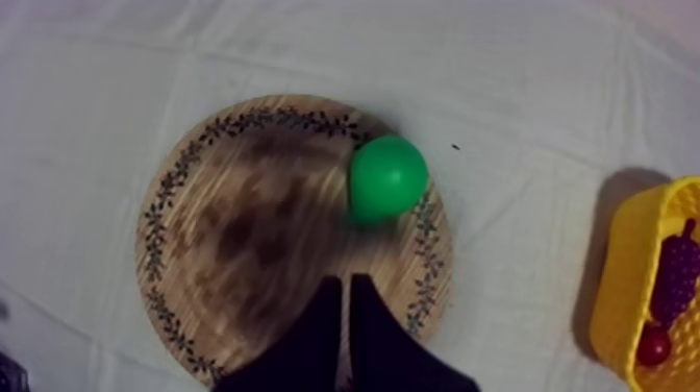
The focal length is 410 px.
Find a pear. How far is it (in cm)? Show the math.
Pixel: (386, 177)
Edge pixels: (387, 135), (387, 219)
Size in the image = 219 − 135 = 84 px
Real size ≈ 6.9 cm
Distance = focal length × real size / size in the image = 410 × 6.9 / 84 = 33.7 cm
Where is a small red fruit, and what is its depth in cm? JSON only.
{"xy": [654, 345], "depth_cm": 34.4}
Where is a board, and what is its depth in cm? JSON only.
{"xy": [240, 240], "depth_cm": 37.0}
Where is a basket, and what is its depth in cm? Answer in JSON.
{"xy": [635, 302], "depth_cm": 28.4}
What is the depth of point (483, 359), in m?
0.37
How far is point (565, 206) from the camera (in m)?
0.38
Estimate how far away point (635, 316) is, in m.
0.28
